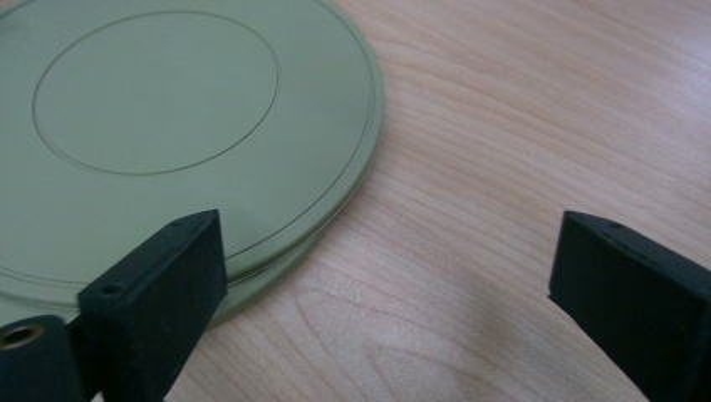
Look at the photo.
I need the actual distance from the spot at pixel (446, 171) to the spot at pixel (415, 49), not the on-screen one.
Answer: 0.07 meters.
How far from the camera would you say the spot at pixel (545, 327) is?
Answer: 0.11 meters.
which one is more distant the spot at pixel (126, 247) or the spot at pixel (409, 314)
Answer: The spot at pixel (409, 314).
